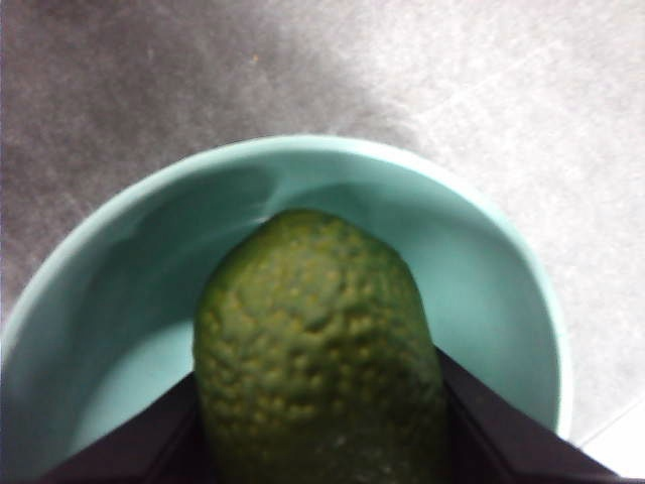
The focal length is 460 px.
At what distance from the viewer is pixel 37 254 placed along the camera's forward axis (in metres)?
0.130

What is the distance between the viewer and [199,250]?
0.113 m

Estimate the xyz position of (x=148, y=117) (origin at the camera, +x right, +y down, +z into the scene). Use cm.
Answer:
(-5.2, -3.6, 13.2)

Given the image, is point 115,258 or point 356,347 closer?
point 356,347

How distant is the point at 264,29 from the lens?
0.136 metres

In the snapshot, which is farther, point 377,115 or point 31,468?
point 377,115

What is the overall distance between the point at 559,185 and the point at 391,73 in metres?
0.074

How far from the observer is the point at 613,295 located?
0.580 feet

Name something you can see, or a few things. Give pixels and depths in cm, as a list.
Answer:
- avocado [317, 343]: 6.8 cm

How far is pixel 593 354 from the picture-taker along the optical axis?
17.8 cm

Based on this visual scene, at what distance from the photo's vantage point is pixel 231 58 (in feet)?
0.443

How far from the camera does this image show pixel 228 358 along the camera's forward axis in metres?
0.070

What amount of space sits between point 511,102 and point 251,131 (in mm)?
89

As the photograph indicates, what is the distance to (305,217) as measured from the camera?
0.268 feet

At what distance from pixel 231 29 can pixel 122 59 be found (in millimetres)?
32

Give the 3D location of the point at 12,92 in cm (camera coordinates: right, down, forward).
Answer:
(-8.6, -4.1, 12.4)

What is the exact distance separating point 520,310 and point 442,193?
4.3 centimetres

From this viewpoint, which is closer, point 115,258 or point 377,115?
point 115,258
